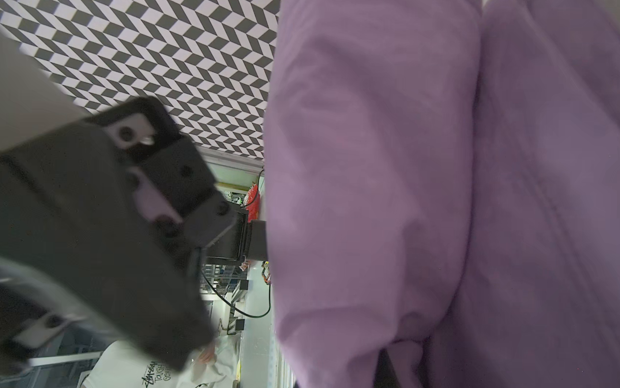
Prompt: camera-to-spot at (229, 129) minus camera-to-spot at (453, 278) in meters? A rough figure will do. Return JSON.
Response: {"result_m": 0.56}

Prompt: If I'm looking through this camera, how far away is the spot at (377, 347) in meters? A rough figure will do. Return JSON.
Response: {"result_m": 0.07}

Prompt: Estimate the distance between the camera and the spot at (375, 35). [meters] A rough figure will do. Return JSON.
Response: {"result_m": 0.07}

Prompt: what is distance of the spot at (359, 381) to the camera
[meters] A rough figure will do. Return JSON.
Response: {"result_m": 0.07}

